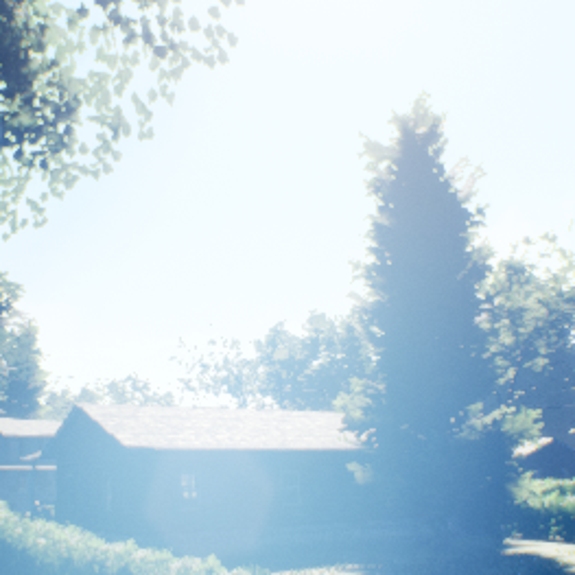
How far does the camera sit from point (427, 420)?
30265 millimetres

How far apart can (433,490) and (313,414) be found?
10510 mm

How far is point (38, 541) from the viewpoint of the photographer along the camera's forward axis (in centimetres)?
1923

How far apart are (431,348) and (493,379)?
2.89 meters

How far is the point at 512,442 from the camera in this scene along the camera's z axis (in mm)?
29364

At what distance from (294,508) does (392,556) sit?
4813 mm

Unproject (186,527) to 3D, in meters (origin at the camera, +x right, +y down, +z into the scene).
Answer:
(-4.13, 9.83, 27.26)

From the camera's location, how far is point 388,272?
3108 centimetres

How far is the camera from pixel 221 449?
2765 cm

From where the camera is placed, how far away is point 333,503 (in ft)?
104

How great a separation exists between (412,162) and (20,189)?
21712 mm

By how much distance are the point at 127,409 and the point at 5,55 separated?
64.4 ft

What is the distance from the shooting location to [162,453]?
27459mm

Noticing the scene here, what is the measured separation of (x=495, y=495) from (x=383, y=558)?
6506 millimetres

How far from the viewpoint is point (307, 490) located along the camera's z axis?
3093cm

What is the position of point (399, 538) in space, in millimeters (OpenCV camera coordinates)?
(5323, 12340, 33329)

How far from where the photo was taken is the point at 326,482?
31.6 meters

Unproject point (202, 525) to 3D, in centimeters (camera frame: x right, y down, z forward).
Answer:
(-356, 987, 2764)
